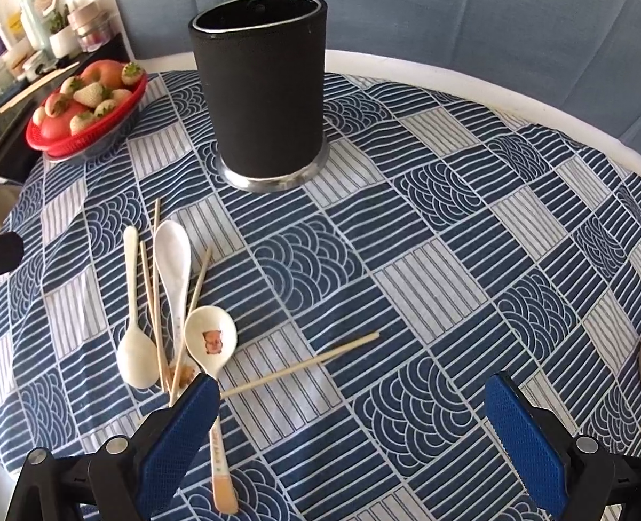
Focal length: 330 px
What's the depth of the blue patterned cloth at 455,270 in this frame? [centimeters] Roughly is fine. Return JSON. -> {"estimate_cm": 26}
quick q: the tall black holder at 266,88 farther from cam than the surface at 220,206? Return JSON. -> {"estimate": false}
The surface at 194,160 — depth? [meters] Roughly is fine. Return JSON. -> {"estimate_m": 0.32}
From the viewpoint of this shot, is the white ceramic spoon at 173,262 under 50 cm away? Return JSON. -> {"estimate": true}
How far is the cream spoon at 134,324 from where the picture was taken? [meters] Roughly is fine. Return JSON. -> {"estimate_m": 0.24}
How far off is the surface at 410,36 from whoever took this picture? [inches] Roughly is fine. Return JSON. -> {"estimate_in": 15}
